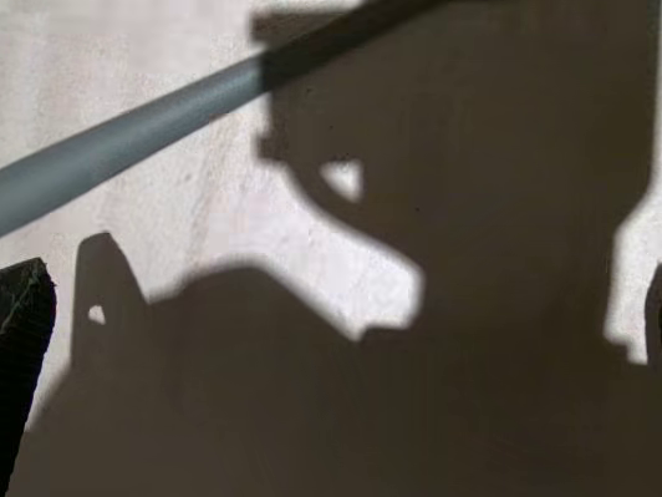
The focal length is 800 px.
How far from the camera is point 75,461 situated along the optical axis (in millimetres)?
159

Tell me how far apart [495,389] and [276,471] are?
0.045 meters

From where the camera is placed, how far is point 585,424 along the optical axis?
144 mm

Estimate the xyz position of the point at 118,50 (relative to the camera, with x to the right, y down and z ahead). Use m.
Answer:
(-0.038, -0.035, 0.144)

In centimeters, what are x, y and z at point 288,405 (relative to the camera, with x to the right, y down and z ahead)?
(-0.8, 3.0, 15.1)

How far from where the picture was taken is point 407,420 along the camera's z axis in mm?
148

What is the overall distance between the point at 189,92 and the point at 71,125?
0.077ft

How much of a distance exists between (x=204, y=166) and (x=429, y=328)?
0.050m

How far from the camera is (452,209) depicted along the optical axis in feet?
0.461

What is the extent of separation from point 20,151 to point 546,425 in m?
0.109

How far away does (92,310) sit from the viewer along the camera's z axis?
15.3 cm

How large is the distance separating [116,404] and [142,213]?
0.039m

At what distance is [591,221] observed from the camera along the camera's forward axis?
13.8cm

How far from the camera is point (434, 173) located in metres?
0.140

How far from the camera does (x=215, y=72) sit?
0.466 ft

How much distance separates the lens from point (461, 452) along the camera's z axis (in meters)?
0.148

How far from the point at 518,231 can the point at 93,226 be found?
77 millimetres

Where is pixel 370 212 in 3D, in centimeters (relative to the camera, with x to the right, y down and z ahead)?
(0.7, -0.6, 14.2)
